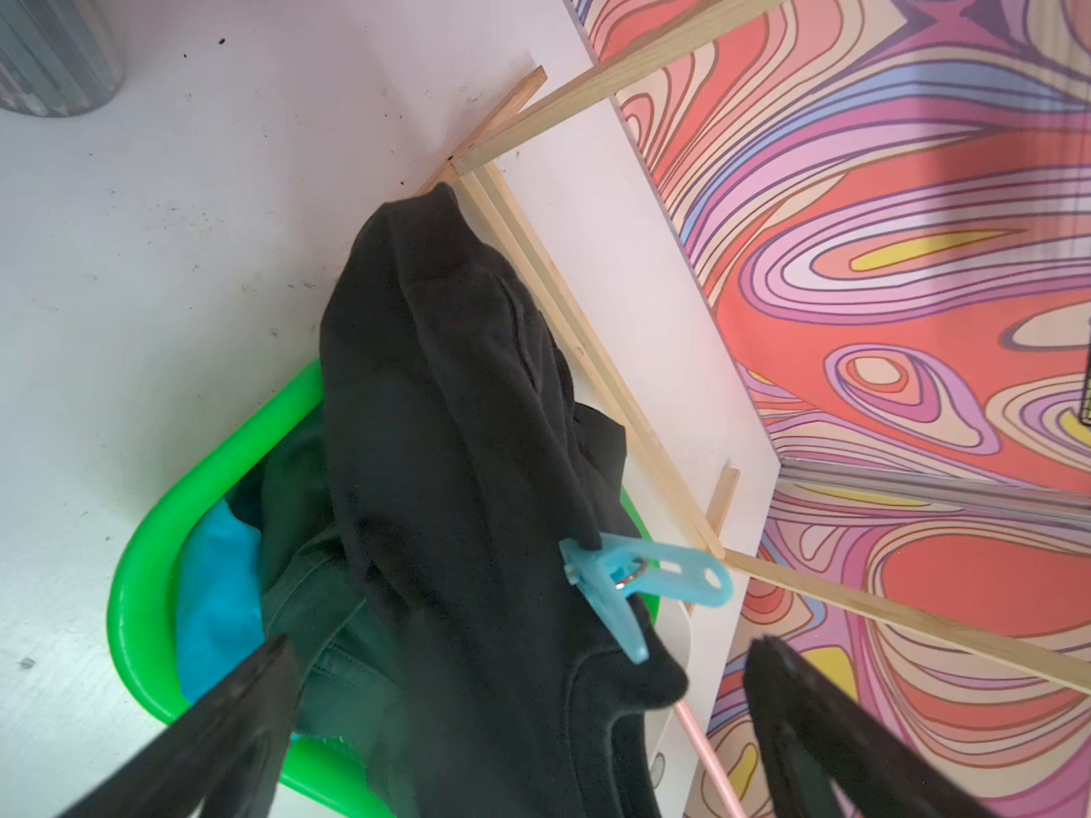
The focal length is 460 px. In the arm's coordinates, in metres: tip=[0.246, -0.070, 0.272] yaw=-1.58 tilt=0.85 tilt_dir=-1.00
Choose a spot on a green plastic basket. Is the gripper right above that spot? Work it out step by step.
Green plastic basket: at (144, 565)
Spot straight below the gripper: (267, 502)
Offset right in the picture: about -0.048 m
Offset up in the picture: about -0.014 m
Picture right, in the arm's axes = (cos(yaw), sin(yaw)) = (cos(-1.58), sin(-1.58)) = (-0.009, -1.000)
Picture up, in the arm's axes = (-sin(yaw), cos(yaw)) = (1.000, -0.009)
Move = offset right * picture right + offset up * picture up = -0.048 * (-0.009, -1.000) + (-0.014) * (1.000, -0.009) = (-0.014, 0.048) m
Target = tip + move = (0.246, -0.070) + (-0.014, 0.048) = (0.232, -0.022) m
Length of the move = sqrt((-0.014)^2 + 0.048^2) = 0.050 m
Lined up (within 0.02 m)? 0.050 >= 0.02, so no
